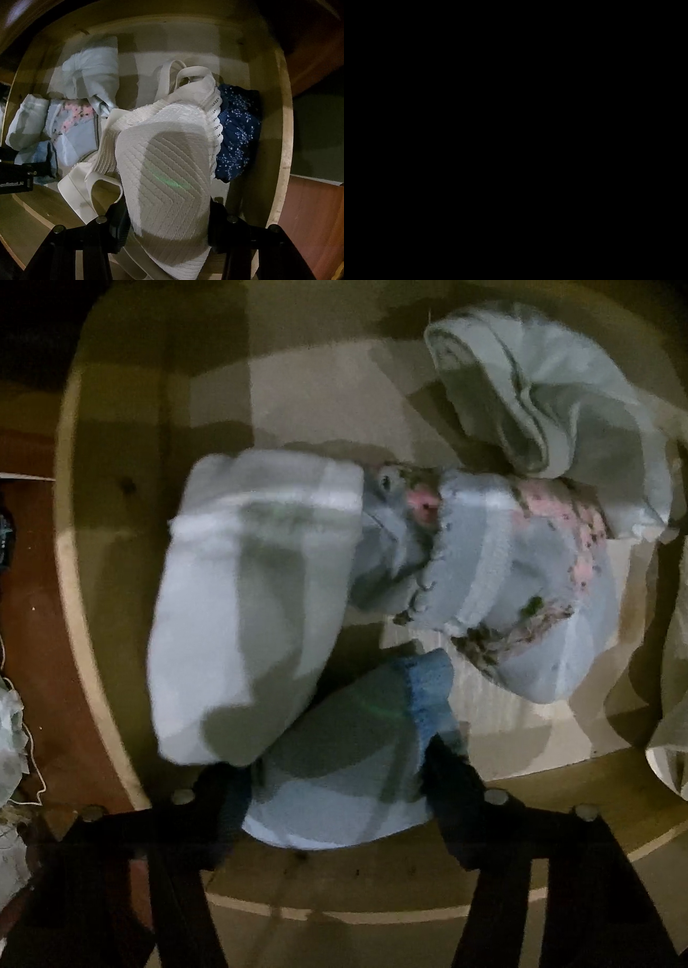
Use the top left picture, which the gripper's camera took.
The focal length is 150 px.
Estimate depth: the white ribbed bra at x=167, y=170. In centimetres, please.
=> 8.1 centimetres.
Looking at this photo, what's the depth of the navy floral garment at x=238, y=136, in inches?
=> 4.8 inches.
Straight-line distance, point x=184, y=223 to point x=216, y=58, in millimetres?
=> 178 millimetres.
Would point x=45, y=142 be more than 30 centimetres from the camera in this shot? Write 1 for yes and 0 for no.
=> 0
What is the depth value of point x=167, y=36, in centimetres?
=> 17.5 centimetres.
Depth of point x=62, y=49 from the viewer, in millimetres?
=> 203 millimetres.
